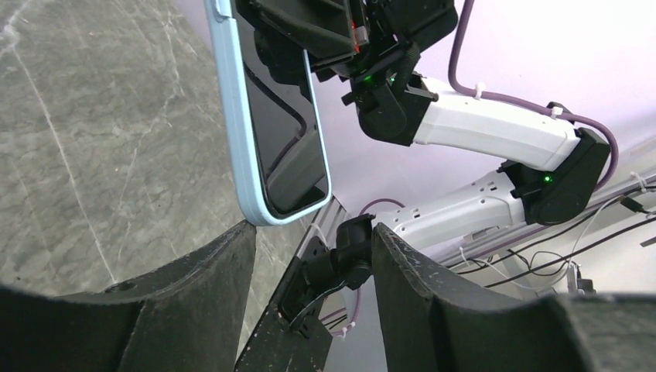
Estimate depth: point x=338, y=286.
It's 0.512 m away.
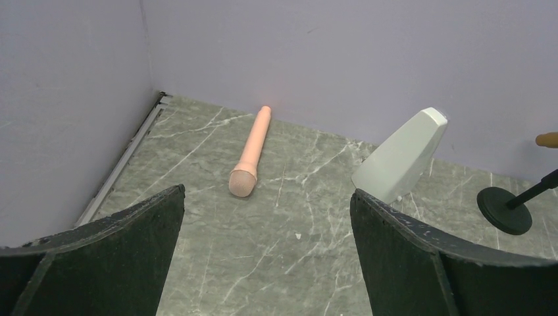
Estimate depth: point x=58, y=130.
It's 0.386 m away.
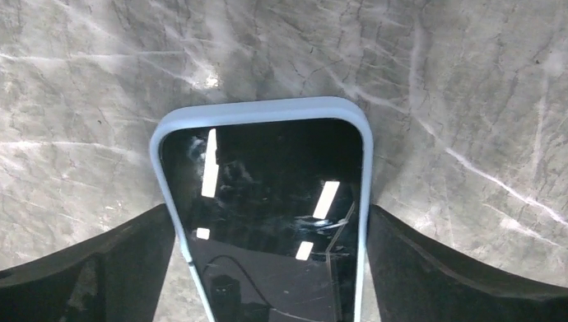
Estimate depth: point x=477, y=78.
It's 0.117 m away.
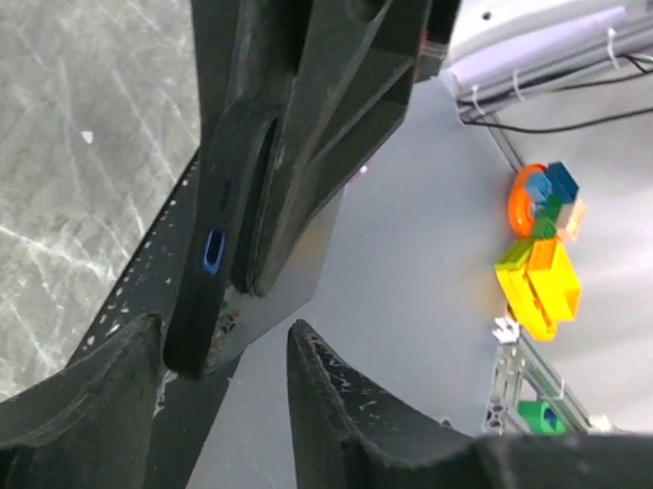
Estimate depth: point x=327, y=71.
It's 0.128 m away.
